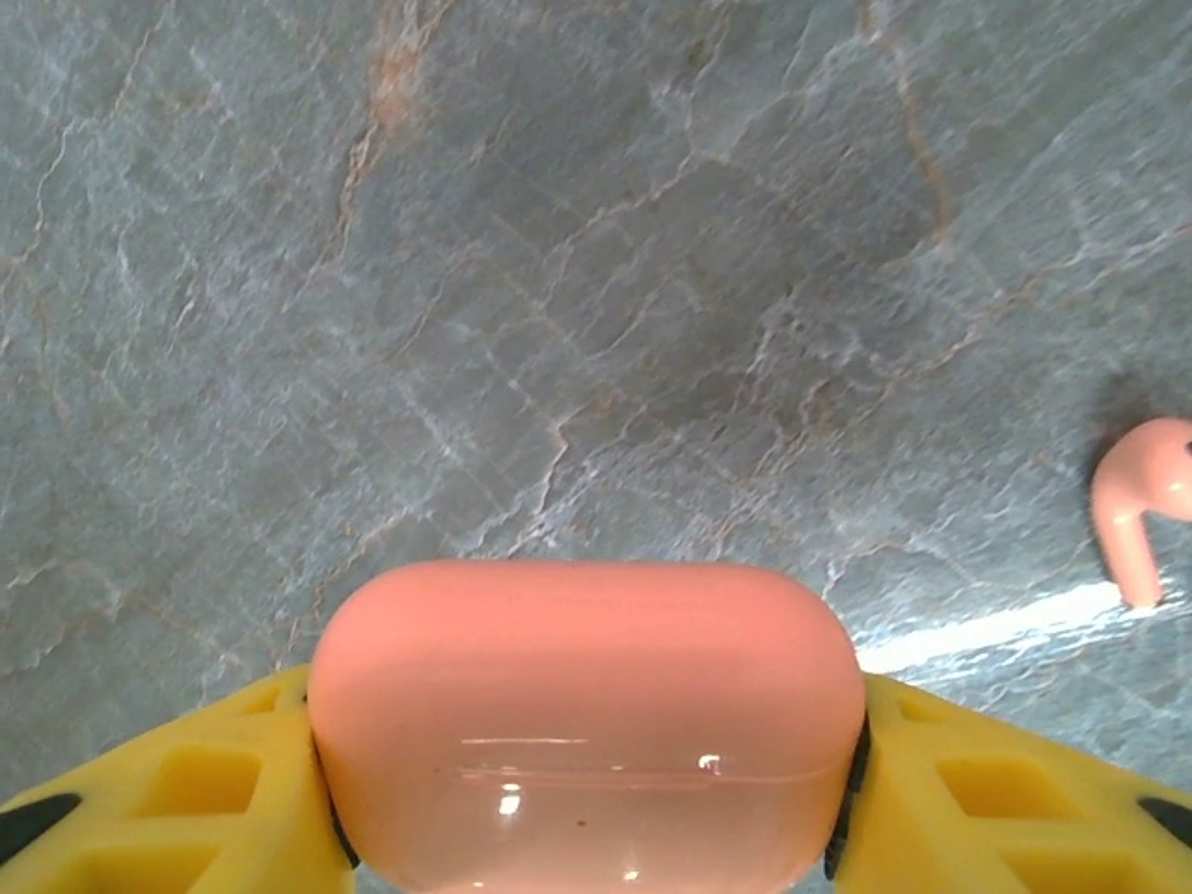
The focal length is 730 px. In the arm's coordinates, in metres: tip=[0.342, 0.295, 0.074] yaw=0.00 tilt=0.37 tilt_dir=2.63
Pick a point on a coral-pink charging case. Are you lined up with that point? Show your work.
Coral-pink charging case: at (587, 717)
Going straight down, the gripper lands at: (606, 714)
Gap right in the picture ≈ 0.006 m, after correcting for the viewing angle (in raw pixels, the point is left of the landing spot)
Gap up in the picture ≈ 0.015 m
Picture right, in the arm's axes = (cos(yaw), sin(yaw)) = (cos(0.00), sin(0.00)) = (1.000, 0.000)
Picture up, in the arm's axes = (-sin(yaw), cos(yaw)) = (0.000, 1.000)
Move = gap right · picture right + gap up · picture up = 0.006 · (1.000, 0.000) + 0.015 · (0.000, 1.000) = (0.006, 0.015) m
Goal = tip + move = (0.342, 0.295) + (0.006, 0.015) = (0.348, 0.310) m
Distance to move = √(0.006² + 0.015²) = 0.016 m
Lined up (within 0.02 m)? 0.016 < 0.02, so yes
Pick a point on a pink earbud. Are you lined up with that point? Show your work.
Pink earbud: at (1135, 511)
Going straight down, the gripper lands at: (606, 714)
Gap right in the picture ≈ 0.071 m
Gap up in the picture ≈ 0.018 m
Picture right, in the arm's axes = (cos(yaw), sin(yaw)) = (cos(0.00), sin(0.00)) = (1.000, 0.000)
Picture up, in the arm's axes = (-sin(yaw), cos(yaw)) = (0.000, 1.000)
Move = gap right · picture right + gap up · picture up = 0.071 · (1.000, 0.000) + 0.018 · (0.000, 1.000) = (0.071, 0.018) m
Goal = tip + move = (0.342, 0.295) + (0.071, 0.018) = (0.413, 0.313) m
Distance to move = √(0.071² + 0.018²) = 0.073 m
Lined up (within 0.02 m)? 0.073 ≥ 0.02, so no
